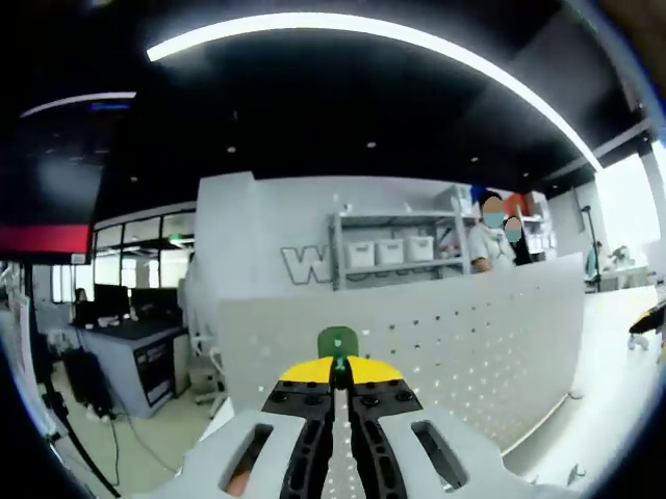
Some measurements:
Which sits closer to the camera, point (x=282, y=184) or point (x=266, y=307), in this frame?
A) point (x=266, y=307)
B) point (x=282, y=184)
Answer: A)
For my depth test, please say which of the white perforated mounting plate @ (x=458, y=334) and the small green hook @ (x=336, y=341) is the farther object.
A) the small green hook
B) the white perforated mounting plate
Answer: B)
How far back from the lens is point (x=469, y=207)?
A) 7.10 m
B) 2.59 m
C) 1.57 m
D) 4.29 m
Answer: B)
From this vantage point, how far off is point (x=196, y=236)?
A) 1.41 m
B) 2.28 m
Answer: B)
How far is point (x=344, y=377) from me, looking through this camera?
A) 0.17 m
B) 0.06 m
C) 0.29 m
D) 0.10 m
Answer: D)
